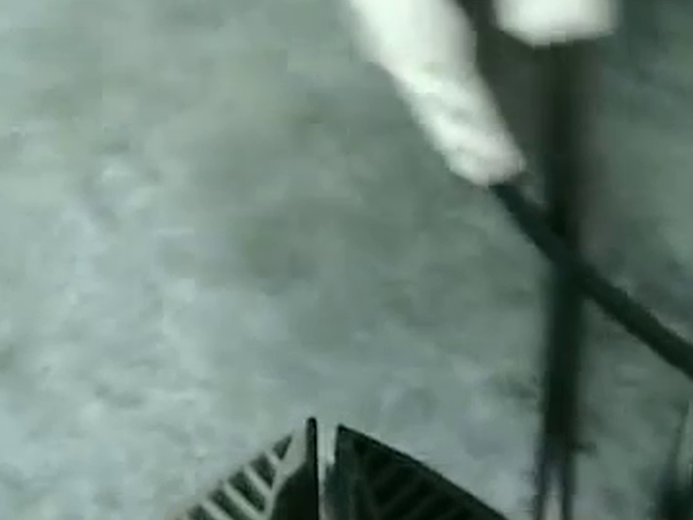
Give me the depth of pixel x=686, y=335. (in cm)
Answer: Roughly 11.2 centimetres.
Does pixel x=483, y=497 lie beyond 6 centimetres of the camera? Write 1 for yes and 0 for no.
Answer: 1
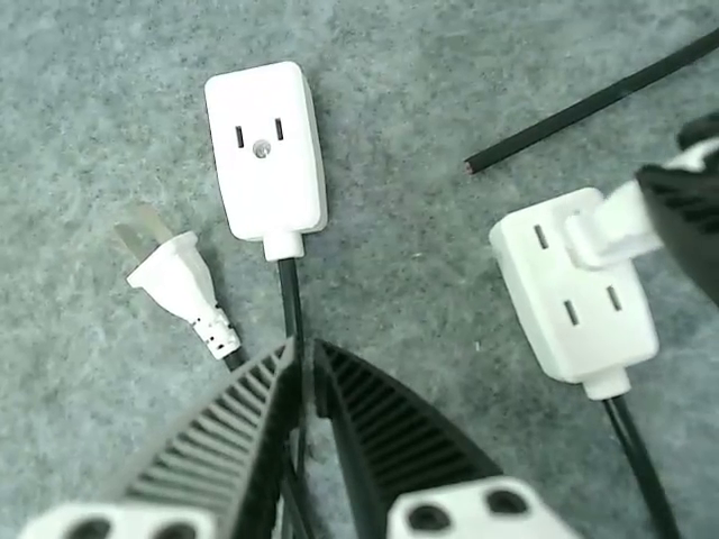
Give me the depth of pixel x=620, y=231. (in cm)
Answer: Roughly 10.9 centimetres.
Does pixel x=422, y=498 lie beyond 10 centimetres of the camera? Write 1 for yes and 0 for no.
Answer: 0
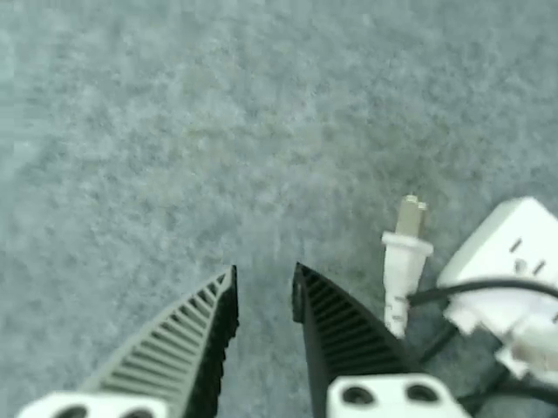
Give me the depth of pixel x=105, y=386. (in cm)
Answer: Roughly 7.7 centimetres.
Does pixel x=122, y=54 lie beyond 7 centimetres of the camera? Write 1 for yes and 0 for no.
Answer: 1
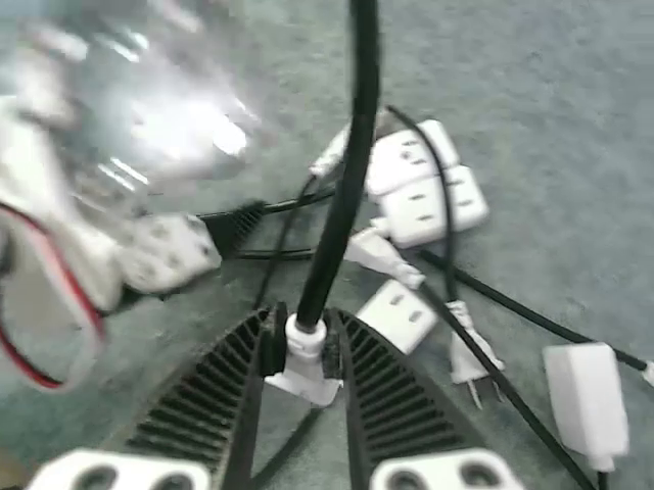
Give me the depth of pixel x=360, y=283. (in cm)
Answer: Roughly 26.4 centimetres.
Does pixel x=593, y=57 lie beyond 80 centimetres of the camera? Write 1 for yes and 0 for no.
Answer: 0
